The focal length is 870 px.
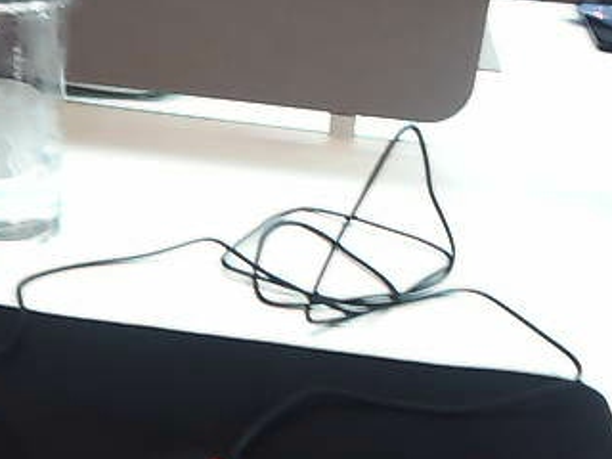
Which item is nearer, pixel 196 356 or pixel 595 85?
pixel 196 356

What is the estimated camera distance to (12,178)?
1.583 ft

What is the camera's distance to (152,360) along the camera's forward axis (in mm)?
407

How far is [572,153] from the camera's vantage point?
744mm

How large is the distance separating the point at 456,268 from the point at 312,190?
13.5 centimetres

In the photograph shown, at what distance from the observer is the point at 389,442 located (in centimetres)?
36.9

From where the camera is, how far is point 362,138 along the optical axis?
2.406 ft

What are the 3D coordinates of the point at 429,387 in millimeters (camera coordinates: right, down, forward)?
(58, 74, 409)

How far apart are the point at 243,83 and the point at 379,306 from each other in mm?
305

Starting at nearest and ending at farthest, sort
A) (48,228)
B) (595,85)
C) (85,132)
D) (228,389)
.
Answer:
(228,389) → (48,228) → (85,132) → (595,85)

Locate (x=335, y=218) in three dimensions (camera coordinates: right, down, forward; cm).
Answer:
(2.0, -0.7, 58.1)

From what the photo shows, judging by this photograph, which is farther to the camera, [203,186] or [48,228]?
[203,186]

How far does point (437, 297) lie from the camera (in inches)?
19.59

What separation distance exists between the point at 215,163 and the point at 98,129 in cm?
11.5

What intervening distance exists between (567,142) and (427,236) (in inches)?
10.16

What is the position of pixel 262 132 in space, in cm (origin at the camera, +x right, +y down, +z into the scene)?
(-3.6, -8.0, 72.3)

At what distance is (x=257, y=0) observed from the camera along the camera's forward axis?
687 millimetres

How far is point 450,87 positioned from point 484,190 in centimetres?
9.9

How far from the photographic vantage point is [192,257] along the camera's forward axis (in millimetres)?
514

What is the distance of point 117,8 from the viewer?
0.705 meters

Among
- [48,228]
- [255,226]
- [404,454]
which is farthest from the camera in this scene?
[255,226]

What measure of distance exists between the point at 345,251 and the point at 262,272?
6.8 cm

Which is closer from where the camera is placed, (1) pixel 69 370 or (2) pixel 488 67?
(1) pixel 69 370
